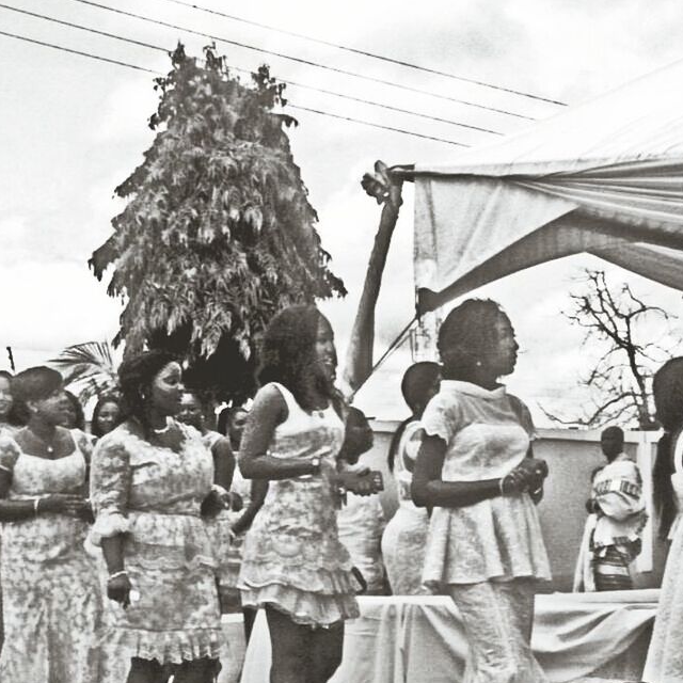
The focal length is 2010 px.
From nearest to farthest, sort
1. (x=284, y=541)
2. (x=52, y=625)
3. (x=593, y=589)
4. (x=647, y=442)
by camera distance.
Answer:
(x=284, y=541) → (x=52, y=625) → (x=593, y=589) → (x=647, y=442)

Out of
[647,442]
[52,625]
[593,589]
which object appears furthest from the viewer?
[647,442]

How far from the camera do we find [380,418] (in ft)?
90.0

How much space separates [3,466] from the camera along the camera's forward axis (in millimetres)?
10132

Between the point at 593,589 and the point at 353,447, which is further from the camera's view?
the point at 593,589

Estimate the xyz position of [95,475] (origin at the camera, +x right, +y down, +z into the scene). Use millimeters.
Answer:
(-1131, 617, 9269)

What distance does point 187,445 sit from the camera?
955 cm

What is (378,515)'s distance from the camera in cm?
1168

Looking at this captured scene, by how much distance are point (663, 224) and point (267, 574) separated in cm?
219

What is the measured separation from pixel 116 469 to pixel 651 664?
303 cm

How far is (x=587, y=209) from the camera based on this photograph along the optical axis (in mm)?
8062

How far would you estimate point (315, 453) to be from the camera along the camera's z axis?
8517mm

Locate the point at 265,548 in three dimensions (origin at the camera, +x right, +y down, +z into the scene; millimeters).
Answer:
(-321, 867, 8413)

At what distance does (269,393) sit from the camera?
8.49 metres

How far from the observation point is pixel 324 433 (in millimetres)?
8534

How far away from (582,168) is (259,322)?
186 feet

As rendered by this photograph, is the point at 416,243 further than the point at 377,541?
No

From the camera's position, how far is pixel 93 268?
6917cm

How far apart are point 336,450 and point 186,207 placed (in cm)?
5757

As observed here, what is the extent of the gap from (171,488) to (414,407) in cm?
214

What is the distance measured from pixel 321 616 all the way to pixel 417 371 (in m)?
2.82

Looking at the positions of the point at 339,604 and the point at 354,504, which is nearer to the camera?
the point at 339,604

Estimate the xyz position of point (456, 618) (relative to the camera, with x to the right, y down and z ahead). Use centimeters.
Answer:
(51, 123, 889)
